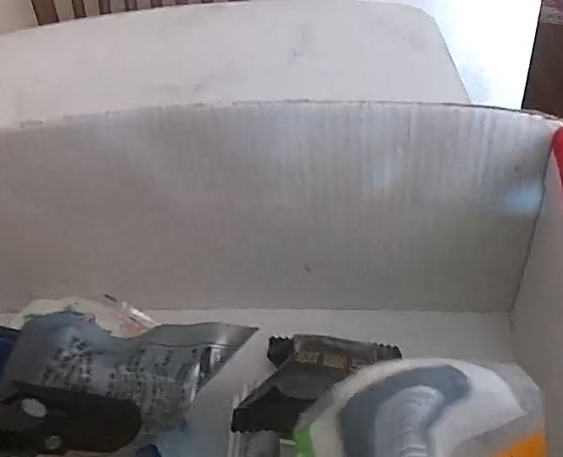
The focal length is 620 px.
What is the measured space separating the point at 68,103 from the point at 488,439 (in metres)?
0.42

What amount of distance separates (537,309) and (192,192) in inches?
5.50

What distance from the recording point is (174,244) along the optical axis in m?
0.27

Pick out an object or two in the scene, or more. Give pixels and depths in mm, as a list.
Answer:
- tissue pack (418, 437): 113 mm

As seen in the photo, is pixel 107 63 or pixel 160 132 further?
pixel 107 63

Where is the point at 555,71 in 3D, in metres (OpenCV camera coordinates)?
(0.843, -0.540, 1.864)

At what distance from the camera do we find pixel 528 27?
1.19 meters

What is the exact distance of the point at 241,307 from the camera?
0.29 metres

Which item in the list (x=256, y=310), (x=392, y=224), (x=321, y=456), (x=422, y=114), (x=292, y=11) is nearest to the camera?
(x=321, y=456)

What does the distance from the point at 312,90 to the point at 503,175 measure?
229 mm

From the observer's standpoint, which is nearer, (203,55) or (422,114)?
(422,114)

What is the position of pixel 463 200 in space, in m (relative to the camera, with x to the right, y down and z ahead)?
(0.068, -0.012, 0.234)

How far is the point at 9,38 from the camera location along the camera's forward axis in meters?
0.58

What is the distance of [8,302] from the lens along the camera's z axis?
0.30 metres

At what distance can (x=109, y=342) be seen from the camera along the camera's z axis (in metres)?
0.19

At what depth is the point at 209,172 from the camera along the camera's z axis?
0.24 metres

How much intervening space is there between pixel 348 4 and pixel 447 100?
17.4 cm

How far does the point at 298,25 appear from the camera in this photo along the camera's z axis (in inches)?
19.93
